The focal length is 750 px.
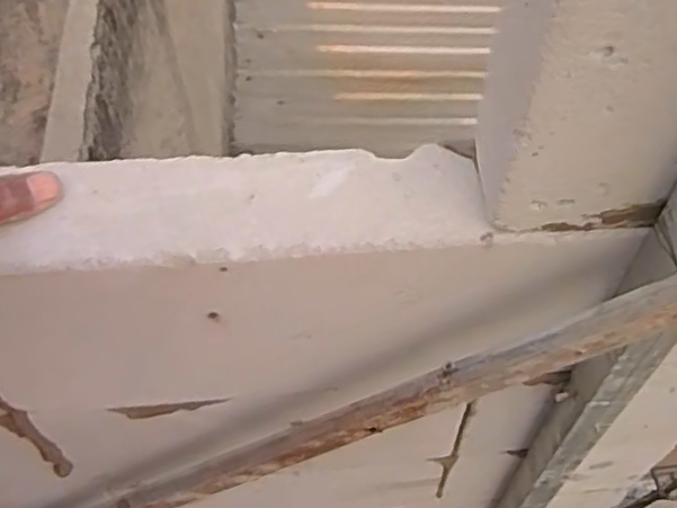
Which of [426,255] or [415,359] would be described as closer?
[426,255]

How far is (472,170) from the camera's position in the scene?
44.5 centimetres

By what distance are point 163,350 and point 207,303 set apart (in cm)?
7.1

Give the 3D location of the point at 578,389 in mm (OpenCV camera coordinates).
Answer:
(186, 105, 561)

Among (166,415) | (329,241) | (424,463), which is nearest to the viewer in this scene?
(329,241)

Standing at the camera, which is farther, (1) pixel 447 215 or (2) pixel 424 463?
(2) pixel 424 463

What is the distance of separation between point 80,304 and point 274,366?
0.492 ft

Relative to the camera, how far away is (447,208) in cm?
42.7

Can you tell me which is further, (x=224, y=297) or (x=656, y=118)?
(x=224, y=297)

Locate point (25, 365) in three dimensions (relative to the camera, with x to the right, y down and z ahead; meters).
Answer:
(-0.207, 0.075, 0.514)

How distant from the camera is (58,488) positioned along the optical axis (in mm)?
734

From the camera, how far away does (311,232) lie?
0.421m

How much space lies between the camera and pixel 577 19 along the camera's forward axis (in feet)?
0.938

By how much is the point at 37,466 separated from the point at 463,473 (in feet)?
1.411

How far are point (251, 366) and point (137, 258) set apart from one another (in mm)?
151

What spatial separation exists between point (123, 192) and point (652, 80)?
29.0 cm

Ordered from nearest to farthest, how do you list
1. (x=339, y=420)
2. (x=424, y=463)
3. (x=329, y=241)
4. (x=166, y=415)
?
(x=329, y=241), (x=339, y=420), (x=166, y=415), (x=424, y=463)

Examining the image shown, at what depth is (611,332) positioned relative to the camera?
15.93 inches

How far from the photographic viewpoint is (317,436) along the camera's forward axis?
0.535 metres

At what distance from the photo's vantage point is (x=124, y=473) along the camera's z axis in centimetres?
72.2

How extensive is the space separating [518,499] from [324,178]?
0.525m

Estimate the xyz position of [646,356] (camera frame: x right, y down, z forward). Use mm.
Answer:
(203, 67, 473)

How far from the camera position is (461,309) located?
472 mm
